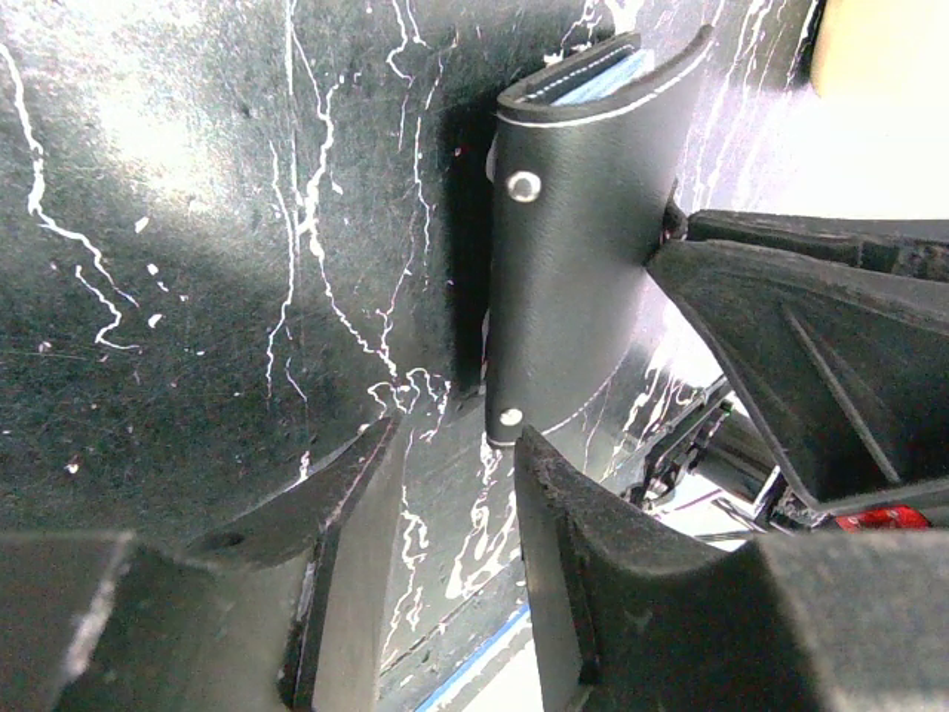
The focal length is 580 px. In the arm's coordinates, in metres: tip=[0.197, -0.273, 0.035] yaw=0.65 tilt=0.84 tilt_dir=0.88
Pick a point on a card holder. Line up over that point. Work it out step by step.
Card holder: pixel (584, 171)
Where the gripper would land: (404, 397)
Offset right in the picture ≈ 0.031 m
Offset up in the picture ≈ 0.063 m
Picture right, in the arm's axes = (cos(yaw), sin(yaw)) = (cos(0.65), sin(0.65)) = (0.796, 0.605)
Picture up, in the arm's axes = (-sin(yaw), cos(yaw)) = (-0.605, 0.796)
Move = offset right * picture right + offset up * picture up = 0.031 * (0.796, 0.605) + 0.063 * (-0.605, 0.796) = (-0.013, 0.069) m
New position = tip + move = (0.197, -0.273) + (-0.013, 0.069) = (0.184, -0.204) m
Distance to move = sqrt((-0.013)^2 + 0.069^2) = 0.070 m
Already lined up (within 0.02 m)? 0.070 >= 0.02, so no
